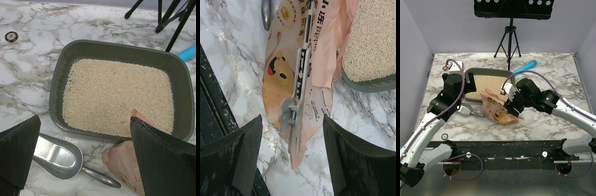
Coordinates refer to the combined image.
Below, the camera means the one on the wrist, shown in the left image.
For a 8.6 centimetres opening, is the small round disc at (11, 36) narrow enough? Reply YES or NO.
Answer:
YES
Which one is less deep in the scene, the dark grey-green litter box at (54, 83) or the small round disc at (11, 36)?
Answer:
The dark grey-green litter box
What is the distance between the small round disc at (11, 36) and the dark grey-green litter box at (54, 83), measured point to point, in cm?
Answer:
25.0 centimetres
